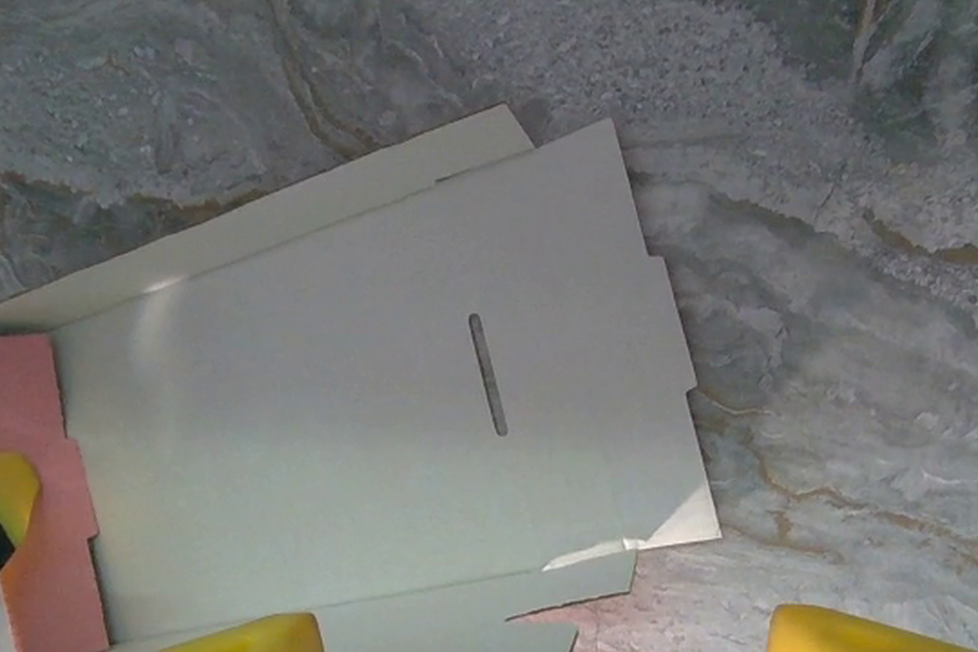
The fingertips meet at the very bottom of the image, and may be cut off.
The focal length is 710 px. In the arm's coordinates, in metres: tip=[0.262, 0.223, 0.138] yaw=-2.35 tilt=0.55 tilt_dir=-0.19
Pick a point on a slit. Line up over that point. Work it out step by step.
Slit: pixel (473, 321)
Spot straight below the gripper: (677, 497)
Gap right in the image ~ -0.063 m
Gap up in the image ~ 0.055 m
Image right, in the arm's axes = (cos(yaw), sin(yaw)) = (cos(-2.35), sin(-2.35)) = (-0.703, -0.711)
Image up, in the arm's axes = (-sin(yaw), cos(yaw)) = (0.711, -0.703)
Move = gap right * image right + gap up * image up = -0.063 * (-0.703, -0.711) + 0.055 * (0.711, -0.703) = (0.083, 0.006) m
Target = tip + move = (0.262, 0.223) + (0.083, 0.006) = (0.345, 0.229) m
Distance to move = sqrt(0.083**2 + 0.006**2) = 0.083 m
Lined up to begin with (within 0.02 m)? 0.083 >= 0.02, so no
